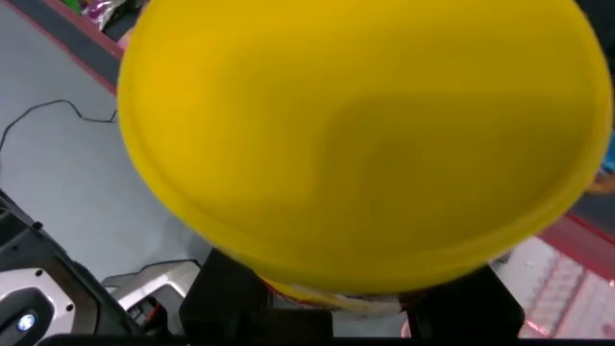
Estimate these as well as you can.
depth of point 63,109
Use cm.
139 centimetres.
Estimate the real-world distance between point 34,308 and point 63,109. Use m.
1.34 metres.
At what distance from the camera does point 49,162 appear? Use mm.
1317 millimetres.
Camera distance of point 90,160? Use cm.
131 centimetres.
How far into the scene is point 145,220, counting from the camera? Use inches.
48 inches.
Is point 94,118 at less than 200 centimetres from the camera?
Yes.
